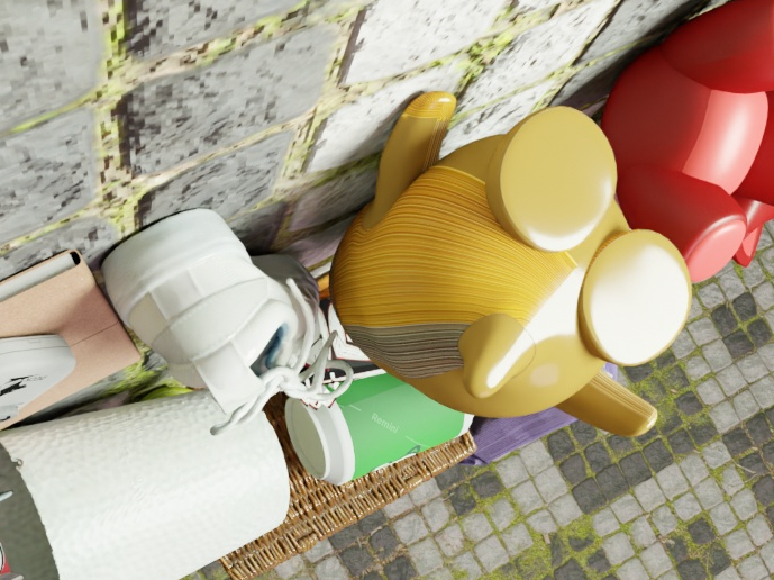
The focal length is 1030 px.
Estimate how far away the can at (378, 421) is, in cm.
82.6
